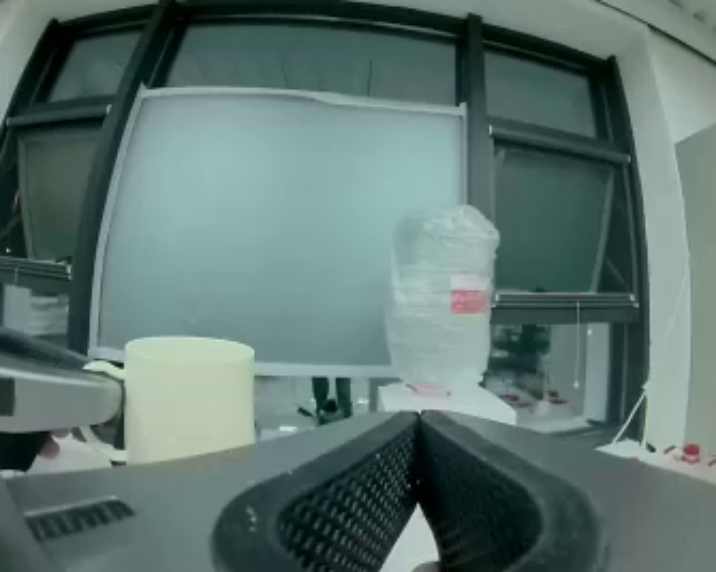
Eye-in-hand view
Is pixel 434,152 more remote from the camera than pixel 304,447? Yes
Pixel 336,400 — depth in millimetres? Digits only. 1205
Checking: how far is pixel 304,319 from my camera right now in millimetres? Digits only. 1166
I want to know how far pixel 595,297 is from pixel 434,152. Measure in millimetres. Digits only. 912
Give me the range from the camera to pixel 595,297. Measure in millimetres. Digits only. 1128
